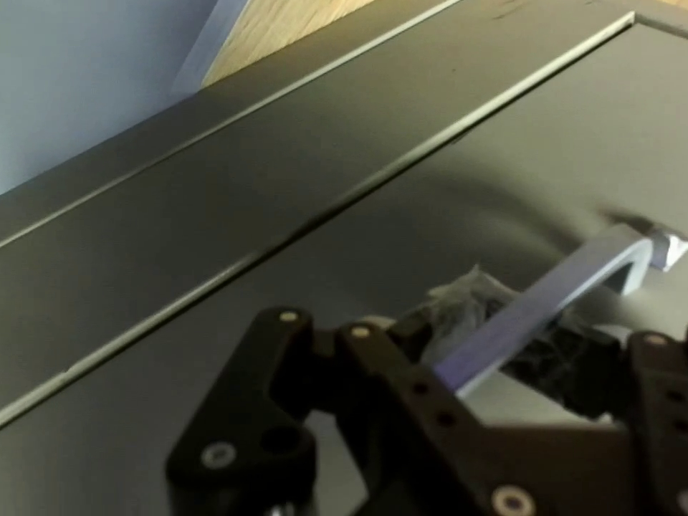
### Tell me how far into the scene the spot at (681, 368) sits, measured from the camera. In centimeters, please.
10.5 centimeters

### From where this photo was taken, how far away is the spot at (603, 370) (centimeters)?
12.7 centimeters

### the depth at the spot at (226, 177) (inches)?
9.5 inches

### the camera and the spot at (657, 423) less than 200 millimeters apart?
yes

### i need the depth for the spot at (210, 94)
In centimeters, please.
28.6 centimeters

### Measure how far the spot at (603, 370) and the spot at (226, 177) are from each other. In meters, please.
0.175 meters

